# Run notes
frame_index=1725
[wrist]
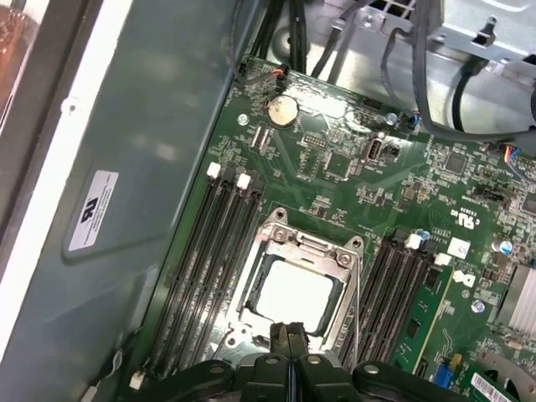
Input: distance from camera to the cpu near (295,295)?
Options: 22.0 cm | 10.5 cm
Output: 22.0 cm
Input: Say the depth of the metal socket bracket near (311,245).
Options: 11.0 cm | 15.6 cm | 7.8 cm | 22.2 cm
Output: 22.2 cm
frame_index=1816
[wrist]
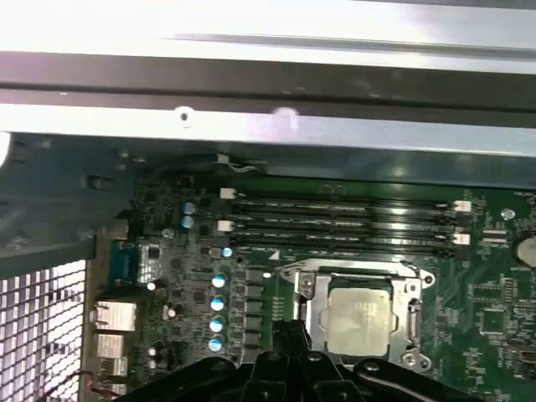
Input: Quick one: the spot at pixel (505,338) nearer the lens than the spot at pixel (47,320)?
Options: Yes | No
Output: No
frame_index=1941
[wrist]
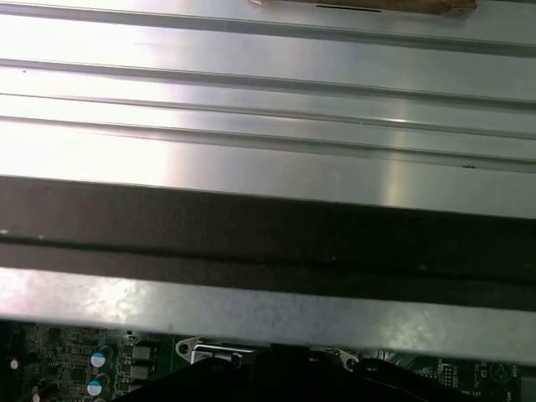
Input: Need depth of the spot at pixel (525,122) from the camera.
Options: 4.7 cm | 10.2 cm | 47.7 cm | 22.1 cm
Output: 22.1 cm
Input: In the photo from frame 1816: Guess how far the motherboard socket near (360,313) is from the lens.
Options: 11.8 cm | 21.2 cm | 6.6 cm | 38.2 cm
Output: 21.2 cm
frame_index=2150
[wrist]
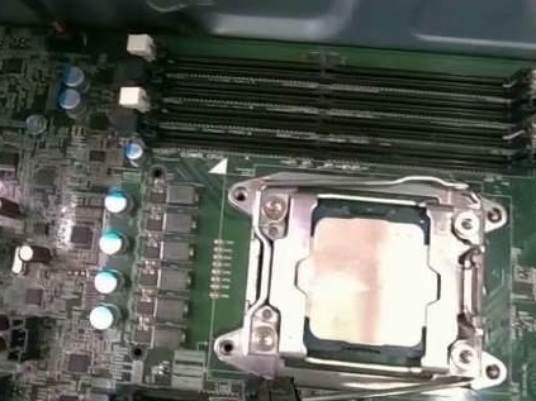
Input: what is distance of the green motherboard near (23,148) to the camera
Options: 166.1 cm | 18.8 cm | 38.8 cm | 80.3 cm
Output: 18.8 cm
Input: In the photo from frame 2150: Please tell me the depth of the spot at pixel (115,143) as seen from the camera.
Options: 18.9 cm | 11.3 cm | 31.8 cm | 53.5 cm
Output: 18.9 cm
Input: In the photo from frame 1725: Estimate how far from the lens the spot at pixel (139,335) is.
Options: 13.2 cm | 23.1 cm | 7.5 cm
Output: 23.1 cm
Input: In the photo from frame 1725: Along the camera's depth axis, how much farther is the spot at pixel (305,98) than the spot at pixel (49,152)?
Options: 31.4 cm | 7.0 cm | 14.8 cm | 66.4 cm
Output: 14.8 cm
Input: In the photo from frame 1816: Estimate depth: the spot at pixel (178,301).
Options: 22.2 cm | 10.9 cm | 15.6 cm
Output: 22.2 cm
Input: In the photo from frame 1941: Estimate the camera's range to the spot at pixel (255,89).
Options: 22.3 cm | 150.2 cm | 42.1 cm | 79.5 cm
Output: 22.3 cm
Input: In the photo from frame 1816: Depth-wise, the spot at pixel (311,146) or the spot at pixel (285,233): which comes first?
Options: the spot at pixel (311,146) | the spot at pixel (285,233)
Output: the spot at pixel (311,146)
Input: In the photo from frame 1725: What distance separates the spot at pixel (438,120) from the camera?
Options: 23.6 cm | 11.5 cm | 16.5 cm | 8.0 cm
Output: 23.6 cm
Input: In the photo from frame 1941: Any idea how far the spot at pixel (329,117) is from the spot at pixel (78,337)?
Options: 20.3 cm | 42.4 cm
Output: 20.3 cm
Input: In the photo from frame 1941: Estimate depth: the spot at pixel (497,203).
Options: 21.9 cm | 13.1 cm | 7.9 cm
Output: 21.9 cm
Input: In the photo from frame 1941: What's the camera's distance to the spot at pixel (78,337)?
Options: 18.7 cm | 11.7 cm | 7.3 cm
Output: 18.7 cm
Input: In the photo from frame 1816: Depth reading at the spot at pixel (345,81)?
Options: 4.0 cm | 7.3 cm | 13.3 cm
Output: 7.3 cm
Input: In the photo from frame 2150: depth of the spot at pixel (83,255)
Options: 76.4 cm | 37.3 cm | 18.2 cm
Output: 18.2 cm
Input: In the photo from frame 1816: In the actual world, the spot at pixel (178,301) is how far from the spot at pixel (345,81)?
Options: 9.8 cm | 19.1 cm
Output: 19.1 cm
